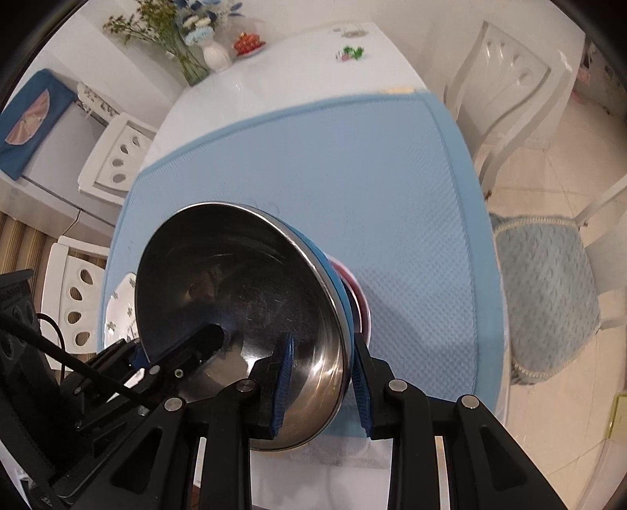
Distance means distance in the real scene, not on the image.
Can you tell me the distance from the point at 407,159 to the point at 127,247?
1.857ft

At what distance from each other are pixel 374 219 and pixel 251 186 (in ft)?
0.63

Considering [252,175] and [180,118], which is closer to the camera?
[252,175]

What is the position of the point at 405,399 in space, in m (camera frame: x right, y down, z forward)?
(0.029, 0.039, 0.067)

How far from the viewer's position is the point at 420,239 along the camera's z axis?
0.806 feet

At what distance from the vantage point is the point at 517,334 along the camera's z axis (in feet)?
1.36

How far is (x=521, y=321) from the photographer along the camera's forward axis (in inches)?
16.48

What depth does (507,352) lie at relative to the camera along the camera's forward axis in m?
0.19

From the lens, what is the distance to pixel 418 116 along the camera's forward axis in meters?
0.28

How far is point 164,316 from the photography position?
0.12m

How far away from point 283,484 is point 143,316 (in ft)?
0.89

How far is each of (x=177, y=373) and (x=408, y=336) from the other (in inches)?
8.10

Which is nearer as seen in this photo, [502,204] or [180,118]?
[180,118]

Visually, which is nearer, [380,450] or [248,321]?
[248,321]

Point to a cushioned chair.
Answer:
(544, 270)

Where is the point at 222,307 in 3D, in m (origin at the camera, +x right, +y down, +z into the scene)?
(-0.060, 0.019, 0.146)

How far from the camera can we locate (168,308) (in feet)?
0.41

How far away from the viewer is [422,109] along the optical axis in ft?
0.94
